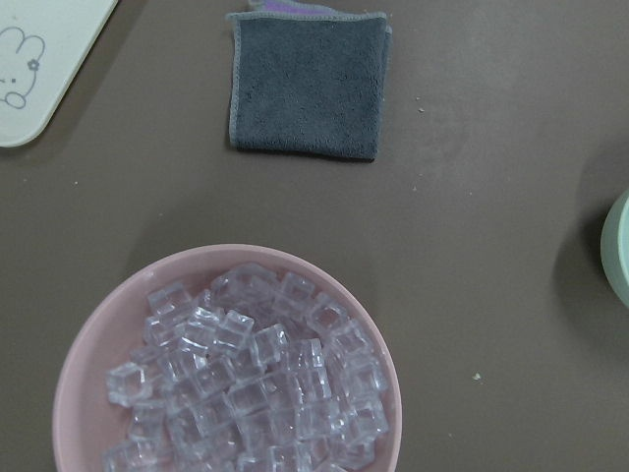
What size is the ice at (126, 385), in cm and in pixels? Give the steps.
Real size ≈ 2.6 cm
Opposite edges: (117, 367), (135, 402)
Size in the image = √((135 - 117)² + (402 - 367)²) = 39 px
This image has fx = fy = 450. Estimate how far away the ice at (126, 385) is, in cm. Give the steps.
Distance = focal length · real size / size in the image = 450 · 2.6 / 39 = 30.0 cm
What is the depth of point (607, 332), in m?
0.36
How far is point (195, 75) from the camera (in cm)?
38.5
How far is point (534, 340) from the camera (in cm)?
36.4
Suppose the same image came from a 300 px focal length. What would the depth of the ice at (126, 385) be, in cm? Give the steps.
Distance = focal length · real size / size in the image = 300 · 2.6 / 39 = 20.0 cm
